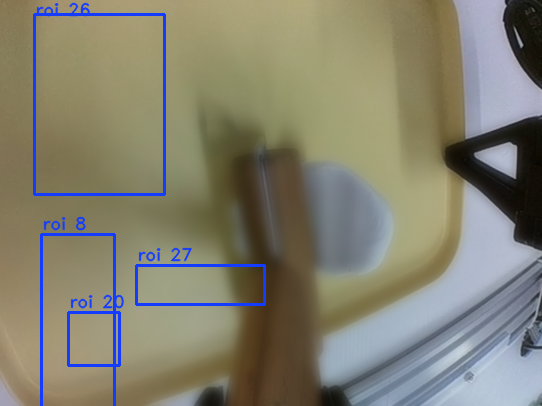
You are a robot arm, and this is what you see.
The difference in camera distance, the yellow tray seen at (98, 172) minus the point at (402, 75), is -6.2 centimetres.
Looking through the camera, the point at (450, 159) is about 23.8 centimetres away.
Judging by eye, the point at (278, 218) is 14.2 centimetres from the camera.
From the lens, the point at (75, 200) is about 14.5 centimetres away.
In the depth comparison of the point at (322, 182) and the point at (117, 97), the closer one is the point at (117, 97).
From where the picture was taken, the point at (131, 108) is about 14.9 centimetres away.
